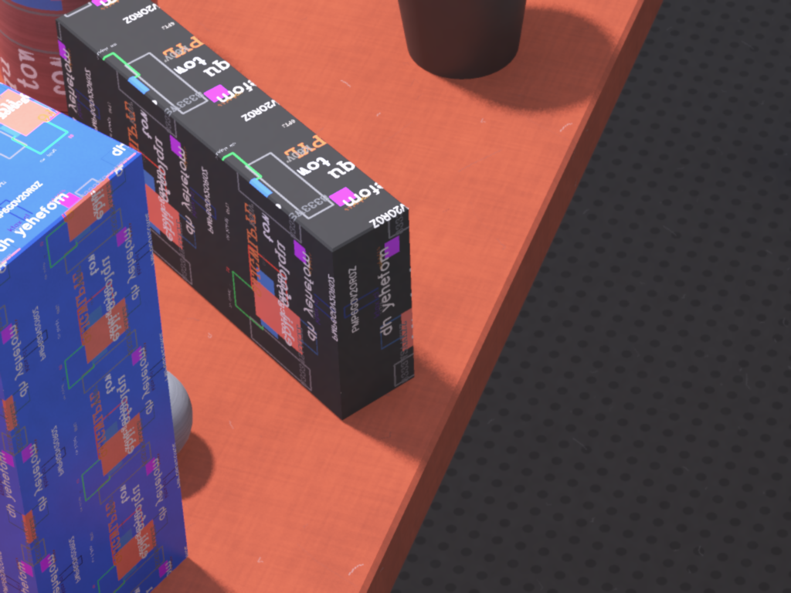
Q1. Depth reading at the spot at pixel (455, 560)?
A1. 210 centimetres

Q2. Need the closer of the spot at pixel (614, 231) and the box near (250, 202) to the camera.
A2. the box near (250, 202)

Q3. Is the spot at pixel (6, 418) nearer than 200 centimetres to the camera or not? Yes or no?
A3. yes

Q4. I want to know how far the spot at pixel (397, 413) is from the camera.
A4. 113 centimetres

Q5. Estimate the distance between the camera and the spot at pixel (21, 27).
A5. 123 centimetres

